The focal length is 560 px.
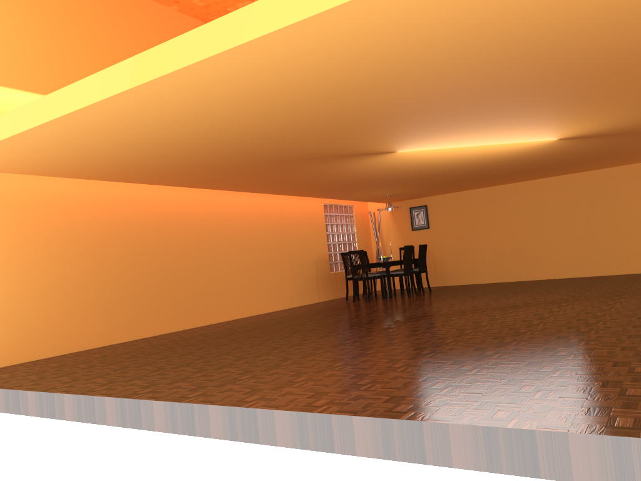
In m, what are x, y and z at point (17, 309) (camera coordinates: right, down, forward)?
(-2.86, 0.65, 5.25)

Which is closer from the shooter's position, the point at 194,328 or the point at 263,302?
the point at 194,328

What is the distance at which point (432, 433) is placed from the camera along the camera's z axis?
2131 millimetres

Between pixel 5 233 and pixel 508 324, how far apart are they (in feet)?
15.2

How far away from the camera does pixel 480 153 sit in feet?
20.8

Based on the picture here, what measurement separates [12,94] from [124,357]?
283 centimetres

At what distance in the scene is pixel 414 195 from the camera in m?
10.0

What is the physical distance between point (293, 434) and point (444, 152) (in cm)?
424

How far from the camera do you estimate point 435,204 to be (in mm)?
10514

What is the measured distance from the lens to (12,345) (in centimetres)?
517

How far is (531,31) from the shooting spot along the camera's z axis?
2.83m

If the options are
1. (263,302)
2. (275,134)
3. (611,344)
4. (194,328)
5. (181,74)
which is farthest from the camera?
(263,302)

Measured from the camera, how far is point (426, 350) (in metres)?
3.72

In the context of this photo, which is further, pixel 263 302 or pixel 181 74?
pixel 263 302

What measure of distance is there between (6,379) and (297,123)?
9.83 ft

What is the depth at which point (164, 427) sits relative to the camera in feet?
9.74

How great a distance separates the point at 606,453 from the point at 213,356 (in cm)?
317

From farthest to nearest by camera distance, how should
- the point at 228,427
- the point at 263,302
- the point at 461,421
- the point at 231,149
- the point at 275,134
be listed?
the point at 263,302 → the point at 231,149 → the point at 275,134 → the point at 228,427 → the point at 461,421

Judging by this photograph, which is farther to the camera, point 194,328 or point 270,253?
point 270,253

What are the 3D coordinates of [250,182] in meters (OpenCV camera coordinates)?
(-0.85, -0.70, 6.73)

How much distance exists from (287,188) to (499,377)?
5225mm

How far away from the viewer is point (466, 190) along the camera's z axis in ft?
33.0

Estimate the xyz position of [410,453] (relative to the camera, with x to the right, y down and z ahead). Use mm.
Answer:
(353, 836, 2184)
